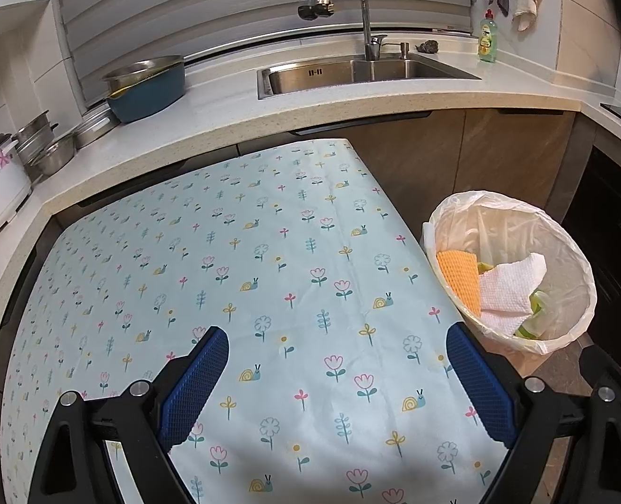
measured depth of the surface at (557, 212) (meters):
0.799
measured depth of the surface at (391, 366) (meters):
0.218
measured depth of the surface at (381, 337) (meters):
0.238
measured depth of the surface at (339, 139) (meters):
0.513
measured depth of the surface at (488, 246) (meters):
0.407
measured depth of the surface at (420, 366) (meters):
0.213
